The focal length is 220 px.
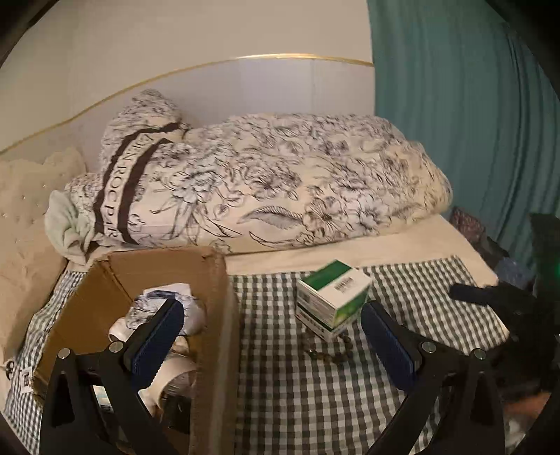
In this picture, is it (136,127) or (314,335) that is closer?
(314,335)

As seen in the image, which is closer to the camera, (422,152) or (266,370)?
(266,370)

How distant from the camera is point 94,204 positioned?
1.341ft

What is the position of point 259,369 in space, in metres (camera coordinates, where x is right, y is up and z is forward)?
(-0.018, -0.189, 0.275)

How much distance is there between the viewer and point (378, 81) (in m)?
0.830

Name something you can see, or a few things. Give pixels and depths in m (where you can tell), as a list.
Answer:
- dark bead bracelet (329, 352)
- teal curtain (473, 105)
- brown cardboard box (214, 280)
- folded floral duvet (280, 186): 0.460 m

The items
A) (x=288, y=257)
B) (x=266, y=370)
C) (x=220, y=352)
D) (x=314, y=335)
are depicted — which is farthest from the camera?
(x=288, y=257)

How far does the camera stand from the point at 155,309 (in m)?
0.290

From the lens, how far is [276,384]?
25.5cm

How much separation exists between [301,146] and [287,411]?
634 millimetres

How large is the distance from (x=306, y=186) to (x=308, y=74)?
813mm

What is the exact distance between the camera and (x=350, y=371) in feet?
0.850

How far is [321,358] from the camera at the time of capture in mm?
283

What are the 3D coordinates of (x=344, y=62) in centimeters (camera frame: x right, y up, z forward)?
(37.4, 90.9, 77.9)

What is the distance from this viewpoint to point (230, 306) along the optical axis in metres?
0.258

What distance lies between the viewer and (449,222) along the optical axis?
4.596 ft

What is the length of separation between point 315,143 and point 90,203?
0.671 meters

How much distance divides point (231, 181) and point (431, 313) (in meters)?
0.490
